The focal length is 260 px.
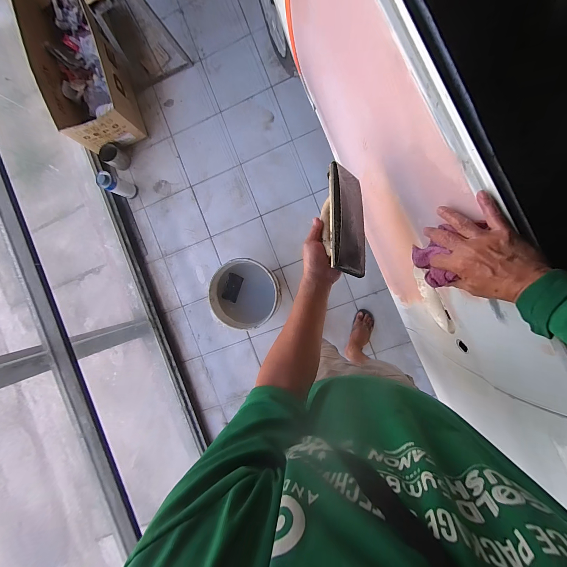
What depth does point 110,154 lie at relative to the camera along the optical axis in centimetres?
146.4

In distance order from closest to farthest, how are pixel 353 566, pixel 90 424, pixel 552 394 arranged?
1. pixel 353 566
2. pixel 552 394
3. pixel 90 424

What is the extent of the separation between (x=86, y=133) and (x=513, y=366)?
1.853m

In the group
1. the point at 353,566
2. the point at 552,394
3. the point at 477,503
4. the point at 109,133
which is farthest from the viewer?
the point at 109,133

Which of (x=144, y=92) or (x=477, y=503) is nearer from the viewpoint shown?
(x=477, y=503)

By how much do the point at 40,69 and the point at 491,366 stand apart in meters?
2.171

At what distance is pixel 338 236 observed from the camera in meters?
0.471

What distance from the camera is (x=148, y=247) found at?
1582mm

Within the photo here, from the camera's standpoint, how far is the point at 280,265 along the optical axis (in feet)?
4.860

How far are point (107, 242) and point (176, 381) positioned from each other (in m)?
0.929

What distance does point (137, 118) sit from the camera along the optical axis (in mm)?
1421

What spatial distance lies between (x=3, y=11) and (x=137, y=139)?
130.8 centimetres

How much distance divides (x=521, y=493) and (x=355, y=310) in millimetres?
1208

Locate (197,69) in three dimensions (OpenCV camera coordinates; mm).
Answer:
(-477, -1183, 1453)

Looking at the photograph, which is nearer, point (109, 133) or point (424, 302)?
point (424, 302)

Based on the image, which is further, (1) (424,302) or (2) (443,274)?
(1) (424,302)

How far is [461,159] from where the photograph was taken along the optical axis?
1.342 feet

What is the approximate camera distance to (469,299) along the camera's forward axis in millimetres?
478

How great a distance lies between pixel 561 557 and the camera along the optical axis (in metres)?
0.168

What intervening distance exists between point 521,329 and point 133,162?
6.105 feet

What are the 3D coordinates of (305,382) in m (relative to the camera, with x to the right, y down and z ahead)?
(0.037, 0.167, 0.443)

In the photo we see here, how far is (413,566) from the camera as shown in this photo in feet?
0.518

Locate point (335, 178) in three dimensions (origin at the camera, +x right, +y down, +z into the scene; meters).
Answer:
(0.101, -0.203, 0.509)
